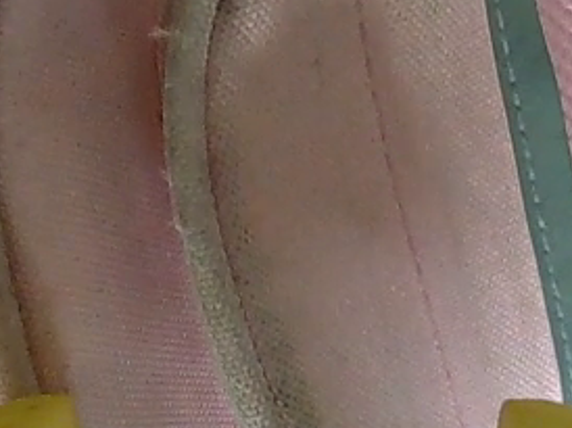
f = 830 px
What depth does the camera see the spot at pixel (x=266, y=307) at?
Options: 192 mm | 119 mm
119 mm
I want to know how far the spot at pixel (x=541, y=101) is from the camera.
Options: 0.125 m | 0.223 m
0.125 m
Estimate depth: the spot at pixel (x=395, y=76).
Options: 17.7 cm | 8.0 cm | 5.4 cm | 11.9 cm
11.9 cm
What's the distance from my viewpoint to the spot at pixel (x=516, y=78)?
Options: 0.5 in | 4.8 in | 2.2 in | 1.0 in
4.8 in
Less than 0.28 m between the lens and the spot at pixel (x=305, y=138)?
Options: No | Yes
Yes
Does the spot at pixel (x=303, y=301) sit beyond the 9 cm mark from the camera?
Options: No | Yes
Yes
